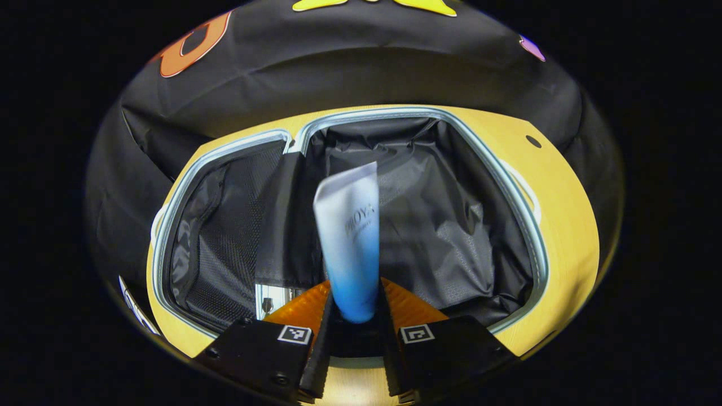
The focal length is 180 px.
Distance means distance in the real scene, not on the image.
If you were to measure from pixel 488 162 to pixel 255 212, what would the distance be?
0.27 meters

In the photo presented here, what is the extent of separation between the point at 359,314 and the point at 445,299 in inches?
3.93

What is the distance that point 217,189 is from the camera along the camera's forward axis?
8.57 inches

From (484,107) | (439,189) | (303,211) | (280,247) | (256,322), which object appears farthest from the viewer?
(484,107)

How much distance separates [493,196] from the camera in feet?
0.49

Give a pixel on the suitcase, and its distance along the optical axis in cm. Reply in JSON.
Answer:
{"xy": [507, 191], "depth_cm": 13.3}

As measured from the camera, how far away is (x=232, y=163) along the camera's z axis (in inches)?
9.38

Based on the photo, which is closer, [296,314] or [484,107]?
[296,314]

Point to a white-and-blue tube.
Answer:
[350, 242]

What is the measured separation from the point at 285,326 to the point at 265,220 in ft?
0.37

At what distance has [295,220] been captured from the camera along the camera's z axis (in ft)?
0.51

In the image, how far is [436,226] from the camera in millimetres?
186

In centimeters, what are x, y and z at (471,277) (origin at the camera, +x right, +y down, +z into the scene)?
(11.8, 8.4, 14.9)

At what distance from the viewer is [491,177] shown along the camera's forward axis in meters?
0.15

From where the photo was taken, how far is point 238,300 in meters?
0.12

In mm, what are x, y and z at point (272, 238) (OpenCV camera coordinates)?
(-72, 30, 136)

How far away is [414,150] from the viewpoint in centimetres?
24.5

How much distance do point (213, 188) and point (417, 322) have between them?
319mm

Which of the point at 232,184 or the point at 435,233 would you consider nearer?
the point at 435,233
